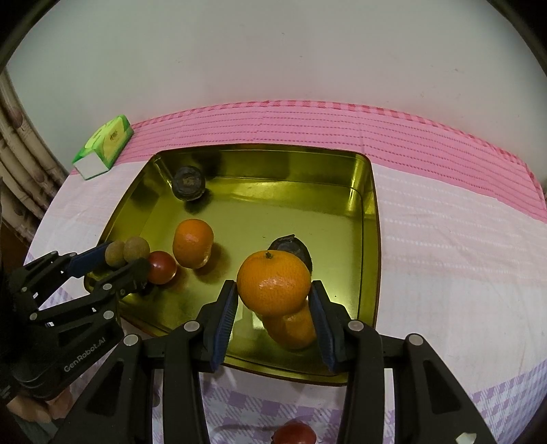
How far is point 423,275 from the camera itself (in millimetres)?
148

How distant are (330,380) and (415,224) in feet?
0.547

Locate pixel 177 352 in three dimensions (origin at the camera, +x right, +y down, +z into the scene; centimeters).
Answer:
(-3.3, 4.3, 6.0)

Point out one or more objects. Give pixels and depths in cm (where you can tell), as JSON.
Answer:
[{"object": "green tissue box", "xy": [104, 147], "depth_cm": 28.8}, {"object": "orange", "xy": [274, 282], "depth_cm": 10.1}, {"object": "gold tin tray", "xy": [371, 239]}, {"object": "red tomato", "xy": [161, 267], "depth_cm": 16.0}]

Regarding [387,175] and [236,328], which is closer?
[236,328]

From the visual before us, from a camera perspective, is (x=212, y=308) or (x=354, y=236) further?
(x=354, y=236)

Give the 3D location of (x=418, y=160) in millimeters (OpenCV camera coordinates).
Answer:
(194, -95, 219)

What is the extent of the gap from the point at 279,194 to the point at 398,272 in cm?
13.7

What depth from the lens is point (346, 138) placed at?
0.820 ft

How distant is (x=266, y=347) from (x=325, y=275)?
7.3 centimetres

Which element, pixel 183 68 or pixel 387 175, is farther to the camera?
pixel 183 68

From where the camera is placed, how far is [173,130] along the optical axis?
330mm

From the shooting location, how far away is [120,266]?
0.479 ft

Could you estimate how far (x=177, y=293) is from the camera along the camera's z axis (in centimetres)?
17.2

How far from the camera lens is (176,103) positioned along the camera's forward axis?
356 millimetres

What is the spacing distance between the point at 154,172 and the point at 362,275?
24.6 cm

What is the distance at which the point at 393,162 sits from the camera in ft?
0.723

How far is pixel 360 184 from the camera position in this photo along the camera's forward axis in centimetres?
18.2
